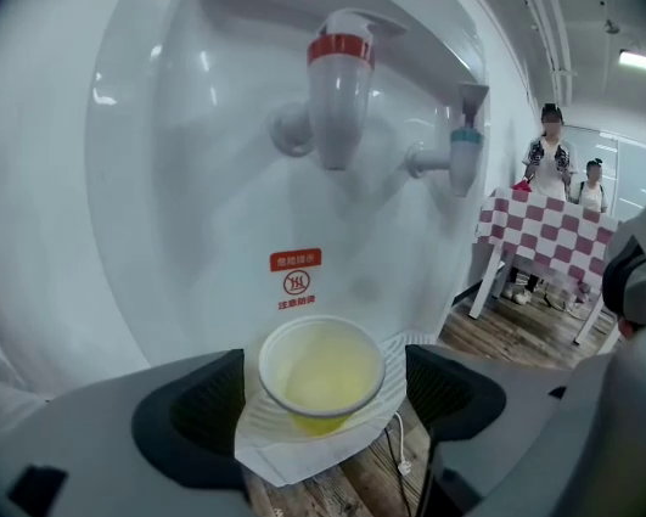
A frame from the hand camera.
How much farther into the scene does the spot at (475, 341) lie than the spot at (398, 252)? 60.3 cm
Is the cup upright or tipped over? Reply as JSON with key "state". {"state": "upright"}
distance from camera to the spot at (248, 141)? 6.4 cm
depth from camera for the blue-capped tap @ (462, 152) 9.4 cm
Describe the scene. A gripper's two dark-padded jaws are on either side of a cup at a white water dispenser with two taps and a red warning label. To the right, two people are behind a table with a checkered cloth. The room has a wood-look floor and white walls.
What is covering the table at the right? A checkered tablecloth
